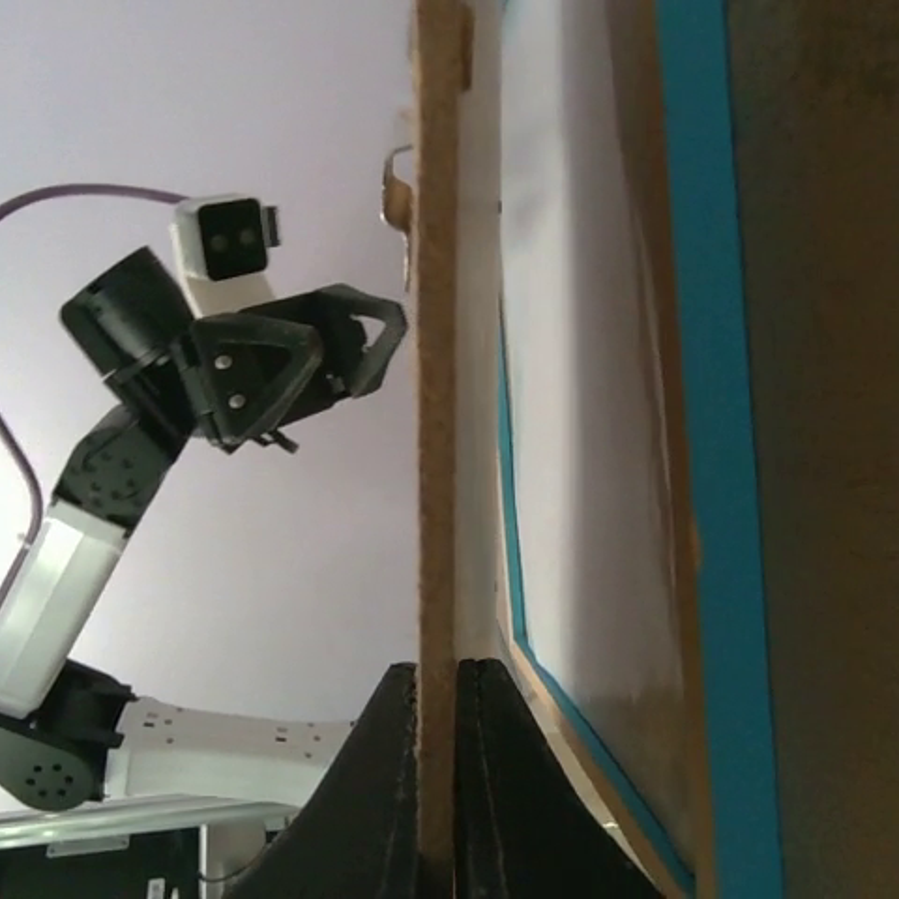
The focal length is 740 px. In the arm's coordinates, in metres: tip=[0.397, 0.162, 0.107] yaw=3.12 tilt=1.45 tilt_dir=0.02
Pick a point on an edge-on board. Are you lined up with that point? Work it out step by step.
Edge-on board: at (442, 373)
Going straight down, the gripper lands: right of the image
Error right in the image ≈ 0.005 m (measured parallel to the ground, though from here the point appears left of the landing spot)
Error up in the image ≈ 0.048 m
Image right, in the arm's axes = (cos(yaw), sin(yaw)) = (cos(3.12), sin(3.12)) = (-1.000, 0.022)
Image up, in the arm's axes = (-sin(yaw), cos(yaw)) = (-0.022, -1.000)
Move = error right * image right + error up * image up = 0.005 * (-1.000, 0.022) + 0.048 * (-0.022, -1.000) = (-0.006, -0.048) m
Goal = tip + move = (0.397, 0.162) + (-0.006, -0.048) = (0.391, 0.114) m
Distance to move = sqrt((-0.006)^2 + (-0.048)^2) = 0.048 m
Lined up (within 0.02 m)? 0.048 >= 0.02, so no
